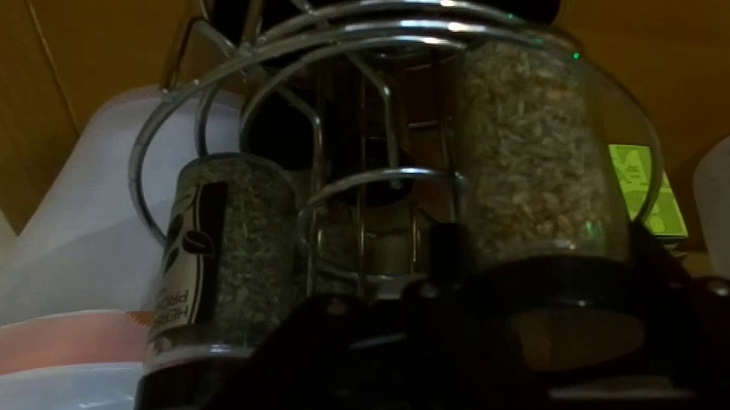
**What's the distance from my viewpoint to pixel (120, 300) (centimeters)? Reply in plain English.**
Close to 28.7 cm.

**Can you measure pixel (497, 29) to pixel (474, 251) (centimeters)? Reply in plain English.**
They're about 6.5 cm apart.

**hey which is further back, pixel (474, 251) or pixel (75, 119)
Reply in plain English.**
I'd go with pixel (75, 119).

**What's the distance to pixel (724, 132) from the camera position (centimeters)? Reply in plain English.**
Maybe 40.6 cm.

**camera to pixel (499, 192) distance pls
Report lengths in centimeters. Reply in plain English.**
About 14.1 cm.

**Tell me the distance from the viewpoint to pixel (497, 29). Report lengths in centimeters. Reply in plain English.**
Estimated at 16.3 cm.

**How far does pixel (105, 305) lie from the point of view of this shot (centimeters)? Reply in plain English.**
Roughly 28.5 cm.

